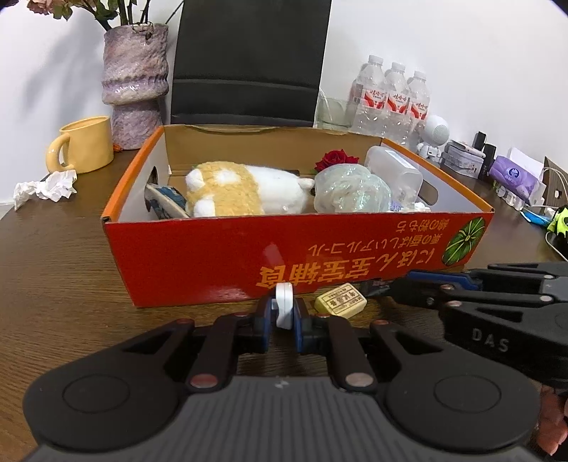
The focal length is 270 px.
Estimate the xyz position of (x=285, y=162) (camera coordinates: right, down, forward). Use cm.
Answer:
(0.3, -10.5, 36.1)

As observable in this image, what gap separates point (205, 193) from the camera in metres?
0.20

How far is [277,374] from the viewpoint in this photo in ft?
0.45

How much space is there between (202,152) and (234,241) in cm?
22.6

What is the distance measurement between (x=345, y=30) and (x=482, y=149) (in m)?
0.54

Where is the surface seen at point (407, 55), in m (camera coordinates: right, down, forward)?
(0.297, -0.434, 0.472)

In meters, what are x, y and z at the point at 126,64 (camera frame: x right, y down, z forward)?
(-0.260, -0.288, 0.311)

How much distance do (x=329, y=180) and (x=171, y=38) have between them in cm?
45.5

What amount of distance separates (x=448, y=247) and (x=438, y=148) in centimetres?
58.2

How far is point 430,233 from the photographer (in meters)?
0.19

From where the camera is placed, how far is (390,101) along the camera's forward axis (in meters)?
0.49

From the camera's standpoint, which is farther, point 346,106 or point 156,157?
point 346,106

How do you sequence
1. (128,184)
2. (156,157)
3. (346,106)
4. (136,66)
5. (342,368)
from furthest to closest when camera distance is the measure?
1. (346,106)
2. (136,66)
3. (156,157)
4. (128,184)
5. (342,368)

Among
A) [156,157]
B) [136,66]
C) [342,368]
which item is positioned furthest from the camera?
[136,66]

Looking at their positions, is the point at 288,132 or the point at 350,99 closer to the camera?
the point at 288,132

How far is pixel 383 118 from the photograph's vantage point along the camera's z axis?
0.52 m

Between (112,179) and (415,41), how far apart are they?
0.70 meters

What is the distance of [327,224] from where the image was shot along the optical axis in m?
0.15

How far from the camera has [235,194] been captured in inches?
7.58

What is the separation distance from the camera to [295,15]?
327mm

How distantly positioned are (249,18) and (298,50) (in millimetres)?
102

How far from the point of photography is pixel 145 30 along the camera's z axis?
0.948 feet

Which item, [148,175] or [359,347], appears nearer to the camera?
[359,347]
